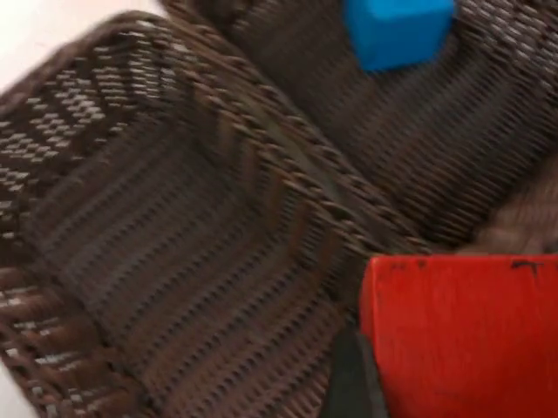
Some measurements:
Operator: how far away is pixel (398, 384) from the camera in this shot
Measure in inches. No need to be exact.
Robot: About 4 in
Operator: Say whether pixel (547, 154) is located less than 9.8 in from the camera that shot this. Answer yes or no.
Robot: No
Operator: If I'm looking through this camera, how far away is pixel (418, 313), in inches? No need to be exact.
Robot: About 4 in
Operator: camera to pixel (467, 142) distance pls
Measure in inches. No need to be exact.
Robot: About 13 in
Operator: Please report the distance between the lens and pixel (317, 157). Measure in inches. No need to be exact.
Robot: About 11 in
Operator: What's the camera's distance to pixel (389, 376), in inches? No need to be exact.
Robot: About 4 in
